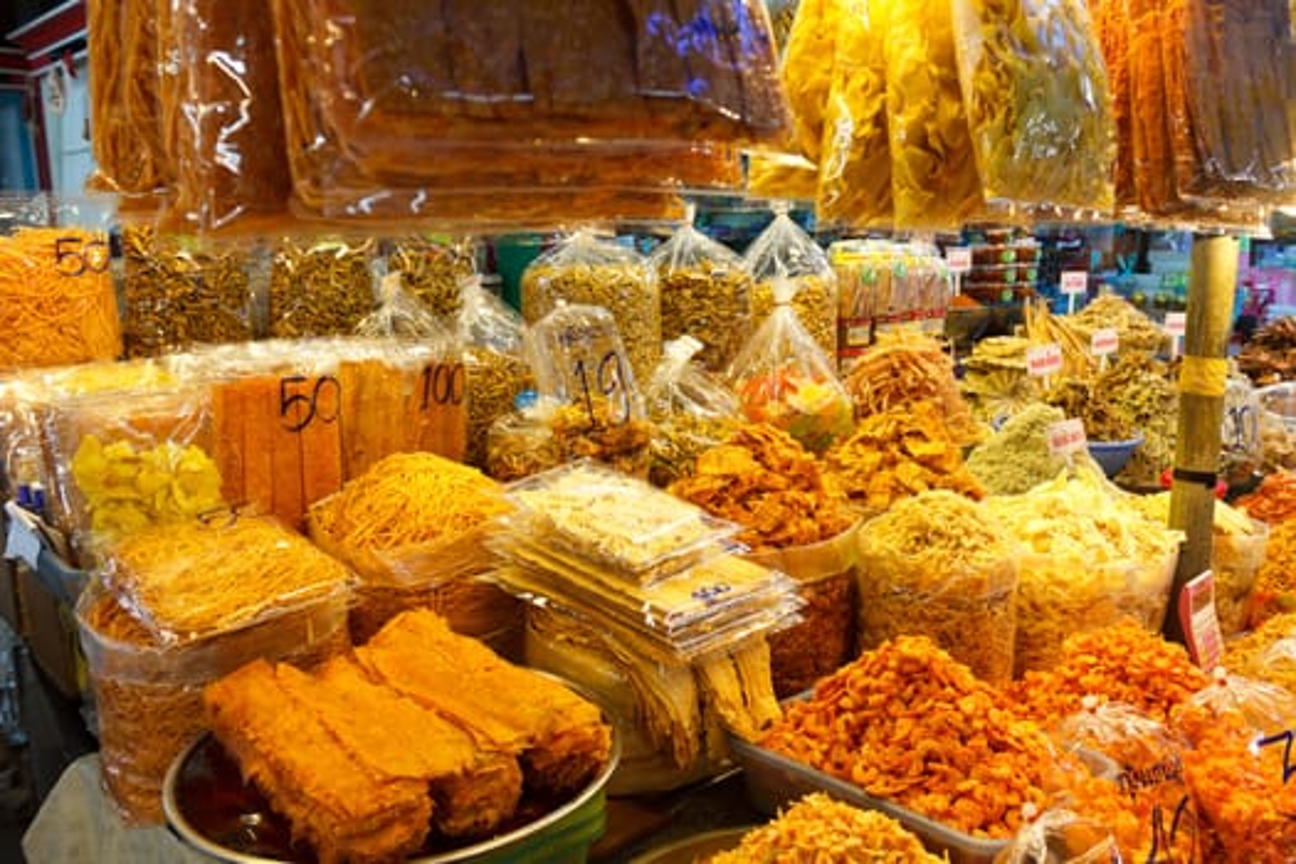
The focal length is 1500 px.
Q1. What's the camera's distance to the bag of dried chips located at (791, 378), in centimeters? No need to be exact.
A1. 244

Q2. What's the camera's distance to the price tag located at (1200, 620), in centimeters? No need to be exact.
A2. 204

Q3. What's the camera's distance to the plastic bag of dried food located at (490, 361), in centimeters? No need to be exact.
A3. 234

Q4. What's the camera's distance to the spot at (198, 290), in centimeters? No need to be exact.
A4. 238

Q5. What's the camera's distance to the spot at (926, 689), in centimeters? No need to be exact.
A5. 166

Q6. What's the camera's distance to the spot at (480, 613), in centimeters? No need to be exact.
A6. 190

